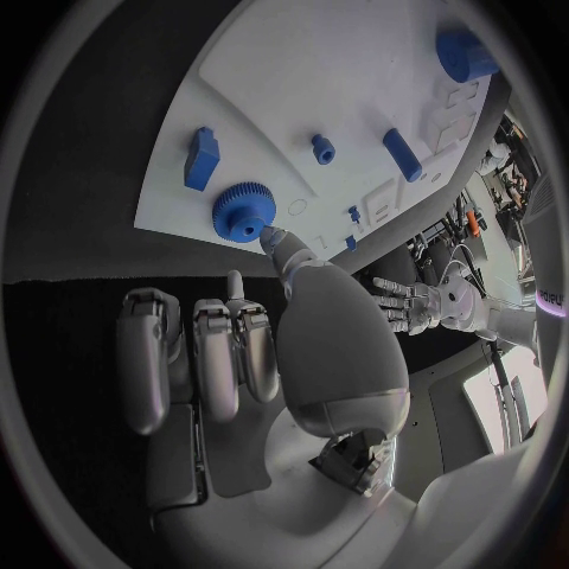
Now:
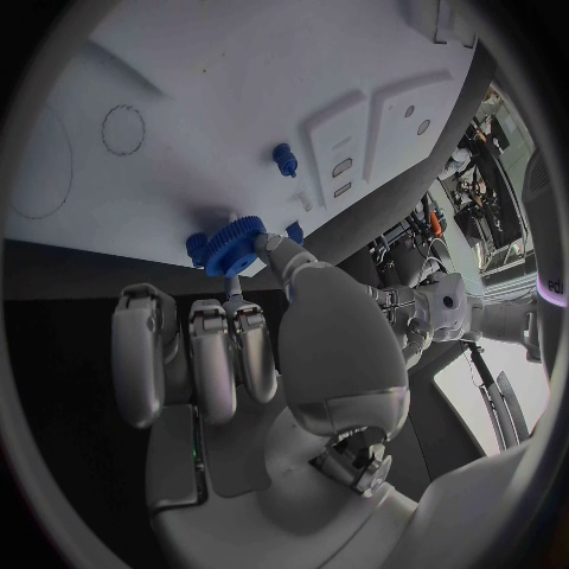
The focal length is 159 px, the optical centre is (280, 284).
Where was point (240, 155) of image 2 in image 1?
[334, 212]
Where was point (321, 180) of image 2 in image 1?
[370, 217]
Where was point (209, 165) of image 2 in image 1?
[321, 216]
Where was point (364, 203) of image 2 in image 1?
[398, 218]
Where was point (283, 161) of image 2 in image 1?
[354, 215]
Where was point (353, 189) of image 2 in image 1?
[389, 215]
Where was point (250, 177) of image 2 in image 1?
[335, 219]
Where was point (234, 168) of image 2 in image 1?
[330, 217]
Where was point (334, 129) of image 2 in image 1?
[379, 197]
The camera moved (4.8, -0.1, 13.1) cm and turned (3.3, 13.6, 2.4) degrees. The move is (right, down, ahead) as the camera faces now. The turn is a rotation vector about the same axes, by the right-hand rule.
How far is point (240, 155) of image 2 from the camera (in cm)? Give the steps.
Same point in image 1: (334, 212)
Lens distortion: too large to triangulate
Estimated depth ≈ 9.1 cm
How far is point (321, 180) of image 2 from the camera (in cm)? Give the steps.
Same point in image 1: (370, 217)
Lens distortion: too large to triangulate
Estimated depth ≈ 13.9 cm
